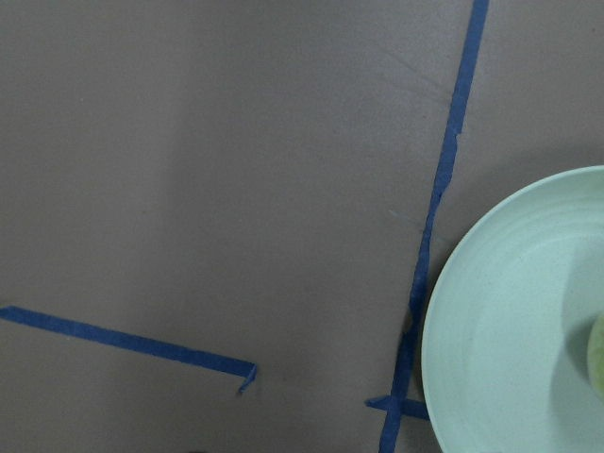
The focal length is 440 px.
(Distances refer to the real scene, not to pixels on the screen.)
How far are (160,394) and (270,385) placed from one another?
0.232 ft

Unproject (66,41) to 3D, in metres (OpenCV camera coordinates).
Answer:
(-0.163, -0.127, 0.300)

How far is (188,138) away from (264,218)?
0.075 m

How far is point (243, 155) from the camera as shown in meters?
0.289

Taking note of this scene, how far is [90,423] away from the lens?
0.280 metres

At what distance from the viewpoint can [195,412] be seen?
10.92 inches

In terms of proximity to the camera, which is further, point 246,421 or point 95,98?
point 95,98

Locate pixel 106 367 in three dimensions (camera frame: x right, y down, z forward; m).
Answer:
(-0.127, 0.092, 0.282)

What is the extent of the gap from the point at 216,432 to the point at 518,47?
1.045ft

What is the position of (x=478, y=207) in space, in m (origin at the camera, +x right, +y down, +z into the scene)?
(0.113, -0.012, 0.281)

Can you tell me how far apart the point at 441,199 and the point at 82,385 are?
26.1cm

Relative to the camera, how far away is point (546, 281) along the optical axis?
269 mm

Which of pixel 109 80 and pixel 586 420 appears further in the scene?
pixel 109 80

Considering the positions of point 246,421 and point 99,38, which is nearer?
point 246,421

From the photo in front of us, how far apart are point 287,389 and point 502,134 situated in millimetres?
215

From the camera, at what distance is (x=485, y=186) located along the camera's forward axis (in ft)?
0.925

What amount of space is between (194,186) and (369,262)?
0.125 m

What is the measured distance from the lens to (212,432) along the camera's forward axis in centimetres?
27.6

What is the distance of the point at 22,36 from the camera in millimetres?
302

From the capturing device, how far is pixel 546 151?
0.283m

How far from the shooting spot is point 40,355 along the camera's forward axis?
28.4cm
